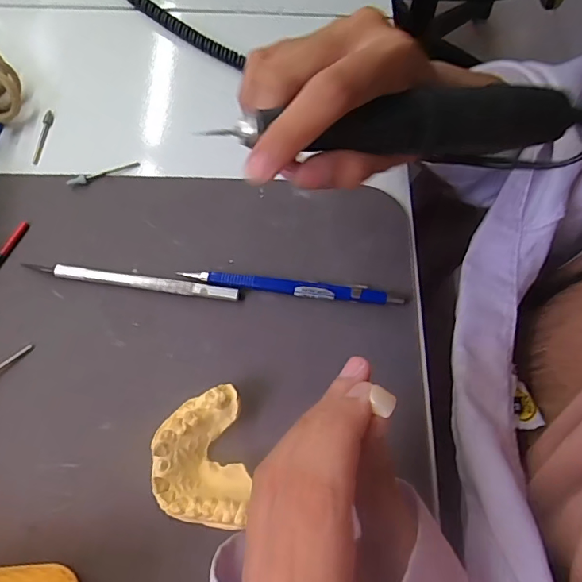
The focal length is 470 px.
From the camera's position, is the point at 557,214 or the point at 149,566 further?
the point at 557,214

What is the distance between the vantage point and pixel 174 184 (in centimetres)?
32.3

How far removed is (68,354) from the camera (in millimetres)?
278

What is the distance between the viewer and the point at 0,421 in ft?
0.867

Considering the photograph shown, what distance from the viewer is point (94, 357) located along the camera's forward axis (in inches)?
10.95

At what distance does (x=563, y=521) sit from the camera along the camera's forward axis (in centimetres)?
22.4

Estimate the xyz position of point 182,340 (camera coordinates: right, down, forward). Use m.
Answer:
(-0.066, 0.030, 0.282)

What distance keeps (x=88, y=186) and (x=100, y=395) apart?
0.143 meters

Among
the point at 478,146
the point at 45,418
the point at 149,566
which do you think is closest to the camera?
the point at 478,146

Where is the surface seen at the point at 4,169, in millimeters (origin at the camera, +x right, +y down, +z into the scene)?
(-201, -85, 327)

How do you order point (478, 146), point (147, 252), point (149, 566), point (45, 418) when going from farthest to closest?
point (147, 252) → point (45, 418) → point (149, 566) → point (478, 146)

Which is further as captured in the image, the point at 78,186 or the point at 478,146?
the point at 78,186

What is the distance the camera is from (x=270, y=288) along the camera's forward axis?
0.293 m

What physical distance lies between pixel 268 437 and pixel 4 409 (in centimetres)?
15.1

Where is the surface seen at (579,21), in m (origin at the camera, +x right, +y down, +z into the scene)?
(0.938, -0.879, 1.505)

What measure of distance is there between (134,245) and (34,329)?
0.078 metres

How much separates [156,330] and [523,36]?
1.706m

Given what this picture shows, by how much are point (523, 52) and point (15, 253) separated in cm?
174.5

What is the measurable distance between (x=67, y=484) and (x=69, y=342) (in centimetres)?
8.0

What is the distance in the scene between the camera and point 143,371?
27.4 cm

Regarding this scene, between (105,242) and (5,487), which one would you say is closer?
(5,487)

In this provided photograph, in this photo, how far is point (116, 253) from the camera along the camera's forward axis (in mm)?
303

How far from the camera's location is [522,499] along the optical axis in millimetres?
222
